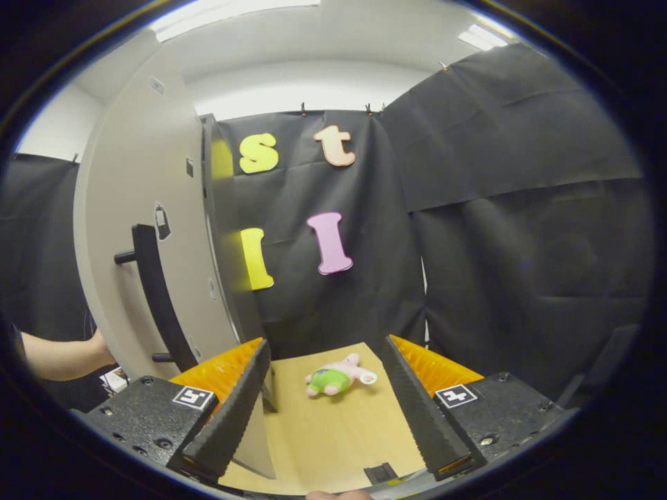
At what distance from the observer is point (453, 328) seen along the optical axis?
0.839 m

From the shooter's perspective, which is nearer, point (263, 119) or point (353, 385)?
point (353, 385)

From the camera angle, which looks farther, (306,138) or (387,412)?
(306,138)

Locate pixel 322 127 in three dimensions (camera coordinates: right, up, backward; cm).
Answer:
(-5.2, 74.0, -101.5)

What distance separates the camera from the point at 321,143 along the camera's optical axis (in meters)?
1.012

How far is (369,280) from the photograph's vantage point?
38.78 inches

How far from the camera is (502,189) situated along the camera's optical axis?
1.842 ft

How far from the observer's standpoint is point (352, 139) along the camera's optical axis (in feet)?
3.418

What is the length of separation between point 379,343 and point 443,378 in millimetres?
988

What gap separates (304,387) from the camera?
23.41 inches

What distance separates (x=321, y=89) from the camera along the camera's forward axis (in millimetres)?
1009

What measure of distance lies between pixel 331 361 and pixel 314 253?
51.5 cm

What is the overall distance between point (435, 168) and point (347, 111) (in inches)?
25.83

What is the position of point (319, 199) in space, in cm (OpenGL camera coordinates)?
(-6.1, 26.3, -99.8)

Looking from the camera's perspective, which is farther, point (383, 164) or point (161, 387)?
point (383, 164)

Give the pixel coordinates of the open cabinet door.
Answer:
(133, 229)

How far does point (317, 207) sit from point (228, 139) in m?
0.610

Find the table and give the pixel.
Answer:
(321, 437)

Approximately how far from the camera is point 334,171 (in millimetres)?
1017

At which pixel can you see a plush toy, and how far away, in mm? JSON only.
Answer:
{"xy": [336, 375], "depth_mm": 520}
